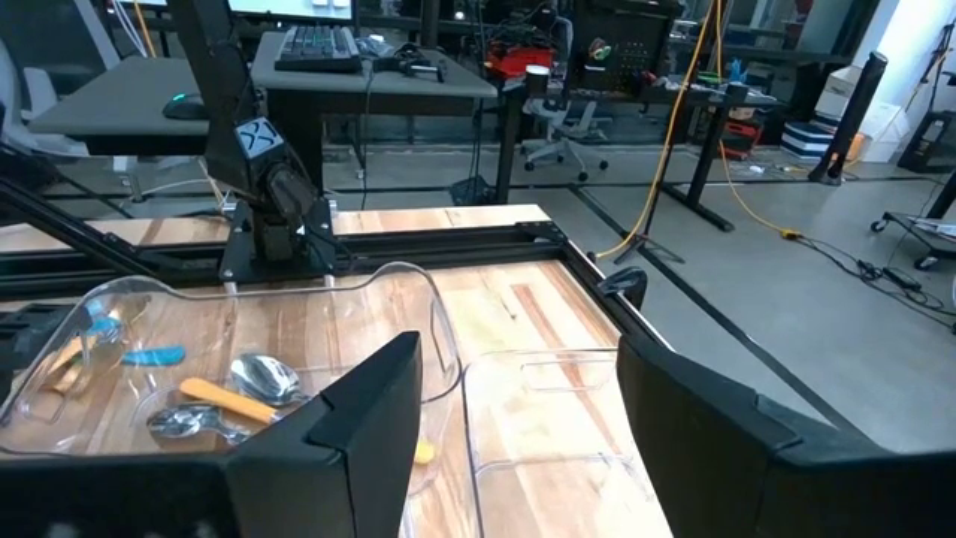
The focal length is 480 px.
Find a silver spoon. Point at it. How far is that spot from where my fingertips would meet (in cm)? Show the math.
Where the fingertips would meet: at (534, 349), depth ≈ 10.9 cm
Silver spoon: at (263, 378), depth ≈ 41.4 cm
Ahead = object depth - fingertip depth = 41.4 - 10.9 = 30.5 cm
Right of the fingertips ≈ -20.4 cm
Down from the fingertips ≈ 7.8 cm
Distance = √(ahead² + right² + down²) = √(30.5² + (-20.4)² + 7.8²) = 37.5 cm
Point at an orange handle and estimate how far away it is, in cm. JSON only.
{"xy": [197, 387], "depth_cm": 40.0}
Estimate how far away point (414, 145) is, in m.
3.494
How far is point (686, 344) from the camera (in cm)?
192.6
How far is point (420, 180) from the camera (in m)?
3.007
